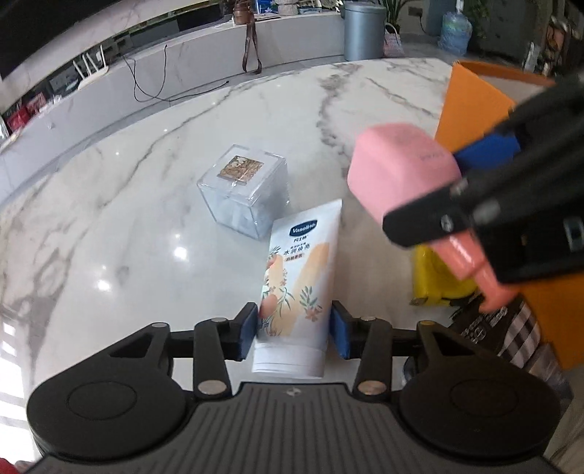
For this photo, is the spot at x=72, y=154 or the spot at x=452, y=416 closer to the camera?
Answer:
The spot at x=452, y=416
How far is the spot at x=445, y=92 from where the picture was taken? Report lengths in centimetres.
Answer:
34.3 cm
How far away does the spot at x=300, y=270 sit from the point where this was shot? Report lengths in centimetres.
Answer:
14.9 cm
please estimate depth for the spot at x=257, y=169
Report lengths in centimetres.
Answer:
18.0 cm
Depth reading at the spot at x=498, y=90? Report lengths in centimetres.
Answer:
11.3 cm
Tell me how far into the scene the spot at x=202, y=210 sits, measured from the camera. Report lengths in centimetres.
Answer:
22.7 cm
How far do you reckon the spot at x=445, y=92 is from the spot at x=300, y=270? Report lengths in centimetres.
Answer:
40.6 cm
